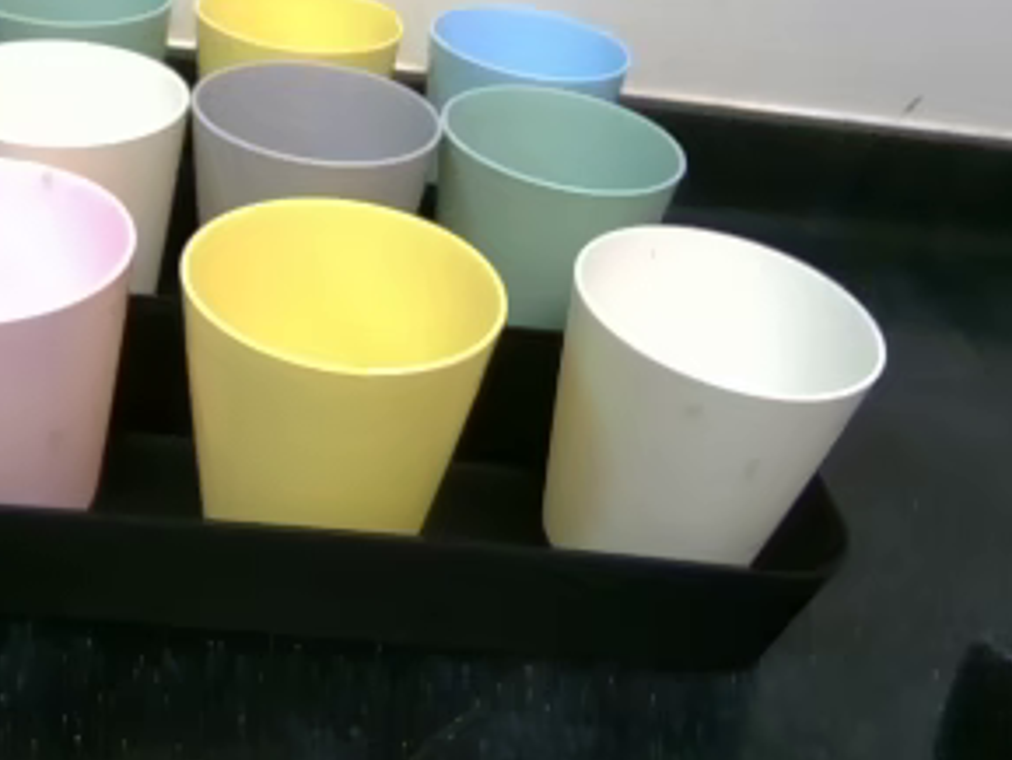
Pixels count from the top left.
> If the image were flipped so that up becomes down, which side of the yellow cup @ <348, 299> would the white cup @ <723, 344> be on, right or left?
right
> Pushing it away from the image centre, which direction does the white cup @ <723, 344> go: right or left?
right
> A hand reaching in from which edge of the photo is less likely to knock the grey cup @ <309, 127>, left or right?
right
